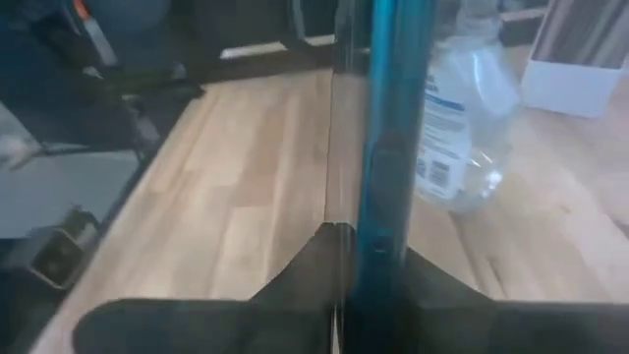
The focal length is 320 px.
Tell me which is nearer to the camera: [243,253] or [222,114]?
[243,253]

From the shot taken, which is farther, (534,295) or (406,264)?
(534,295)

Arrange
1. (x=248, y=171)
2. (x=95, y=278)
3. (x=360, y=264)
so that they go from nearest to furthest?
(x=360, y=264) → (x=95, y=278) → (x=248, y=171)

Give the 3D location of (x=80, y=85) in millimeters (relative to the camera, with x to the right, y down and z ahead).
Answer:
(-477, -190, 638)

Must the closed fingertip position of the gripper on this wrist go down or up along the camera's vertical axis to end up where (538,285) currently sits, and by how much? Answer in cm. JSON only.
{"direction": "down", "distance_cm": 6.3}

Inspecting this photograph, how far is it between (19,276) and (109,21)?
0.512 meters

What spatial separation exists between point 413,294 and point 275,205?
0.973 ft

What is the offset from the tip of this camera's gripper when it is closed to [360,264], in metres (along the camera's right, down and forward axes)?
(-0.002, -0.001, -0.043)

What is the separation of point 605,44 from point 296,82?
1.390ft

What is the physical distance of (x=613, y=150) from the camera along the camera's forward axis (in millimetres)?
341

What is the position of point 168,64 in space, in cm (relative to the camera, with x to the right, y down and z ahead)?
(-30.0, -23.3, 64.3)

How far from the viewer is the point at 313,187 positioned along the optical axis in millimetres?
364

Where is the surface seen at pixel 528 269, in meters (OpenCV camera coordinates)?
(0.169, 0.072, 0.254)

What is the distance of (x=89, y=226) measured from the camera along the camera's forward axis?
0.346 meters

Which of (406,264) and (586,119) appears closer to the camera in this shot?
(406,264)

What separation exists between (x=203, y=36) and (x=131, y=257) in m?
0.472

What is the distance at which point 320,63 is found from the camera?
0.613 meters

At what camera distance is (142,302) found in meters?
0.035

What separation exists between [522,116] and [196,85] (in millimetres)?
556

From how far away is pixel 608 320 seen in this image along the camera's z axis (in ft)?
0.117

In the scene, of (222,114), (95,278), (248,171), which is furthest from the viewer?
(222,114)

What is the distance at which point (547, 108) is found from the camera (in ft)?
1.335

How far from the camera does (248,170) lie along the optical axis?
40.4 cm

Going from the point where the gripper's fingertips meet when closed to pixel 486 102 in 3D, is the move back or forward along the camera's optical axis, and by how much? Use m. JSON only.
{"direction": "forward", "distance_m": 0.137}

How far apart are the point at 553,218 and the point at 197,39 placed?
2.088 feet

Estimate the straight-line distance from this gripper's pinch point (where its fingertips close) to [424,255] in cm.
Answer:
19.3

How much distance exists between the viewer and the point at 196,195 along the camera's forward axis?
383 millimetres
